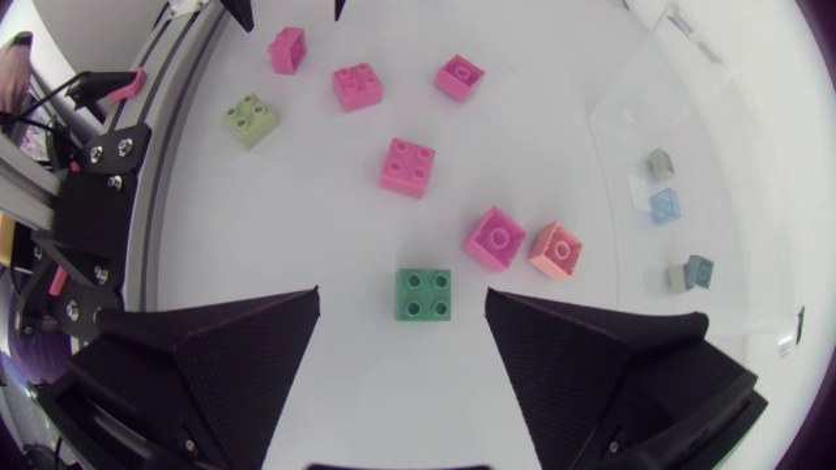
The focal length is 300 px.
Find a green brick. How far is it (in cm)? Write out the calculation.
Position in the image: (423, 293)
Opposite edges: (396, 294), (450, 294)
Size in pixels = 450 − 396 = 54 px
Actual size ≈ 3.2 cm
Distance from the camera = focal length × actual size / size in pixels = 300 × 3.2 / 54 = 17.8 cm
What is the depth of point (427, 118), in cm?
23.3
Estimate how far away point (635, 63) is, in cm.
17.5
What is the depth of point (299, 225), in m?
0.191
